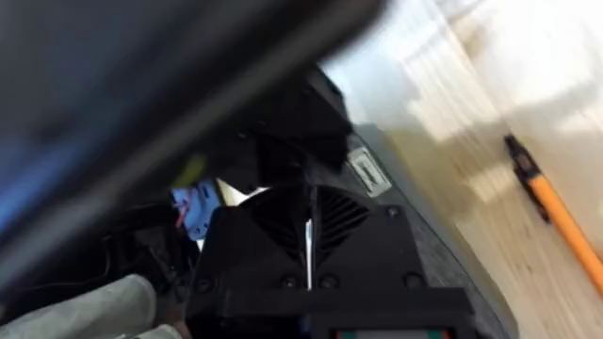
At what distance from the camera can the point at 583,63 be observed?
22.5 centimetres

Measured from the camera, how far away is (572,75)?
0.228m

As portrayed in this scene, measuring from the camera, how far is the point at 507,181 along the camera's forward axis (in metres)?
0.251

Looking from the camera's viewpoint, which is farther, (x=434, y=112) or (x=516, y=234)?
(x=434, y=112)

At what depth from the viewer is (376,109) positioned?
11.85 inches

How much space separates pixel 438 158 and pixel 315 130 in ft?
0.428

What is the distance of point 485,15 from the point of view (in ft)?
0.833

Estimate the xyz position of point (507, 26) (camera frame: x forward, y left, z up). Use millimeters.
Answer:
(247, -145, 99)

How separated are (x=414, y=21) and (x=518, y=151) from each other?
13.0 centimetres

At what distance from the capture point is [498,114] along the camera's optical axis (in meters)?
0.252

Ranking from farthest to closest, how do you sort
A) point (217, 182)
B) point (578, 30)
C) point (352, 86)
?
point (217, 182), point (352, 86), point (578, 30)

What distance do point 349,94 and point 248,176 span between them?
0.476 ft

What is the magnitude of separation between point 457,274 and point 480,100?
128 mm

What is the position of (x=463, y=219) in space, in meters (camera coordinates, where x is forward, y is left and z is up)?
(0.268, -0.122, -0.043)

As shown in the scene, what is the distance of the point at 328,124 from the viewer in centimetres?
19.2

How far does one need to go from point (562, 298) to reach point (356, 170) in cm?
16.6

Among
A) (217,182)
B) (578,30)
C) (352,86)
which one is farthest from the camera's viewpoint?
(217,182)

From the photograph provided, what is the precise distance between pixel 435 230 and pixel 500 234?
0.052 meters

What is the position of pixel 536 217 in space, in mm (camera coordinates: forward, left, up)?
(242, -163, -38)

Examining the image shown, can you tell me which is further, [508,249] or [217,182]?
[217,182]

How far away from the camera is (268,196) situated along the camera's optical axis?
164mm

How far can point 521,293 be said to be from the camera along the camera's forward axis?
250mm

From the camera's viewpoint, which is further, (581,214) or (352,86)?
(352,86)
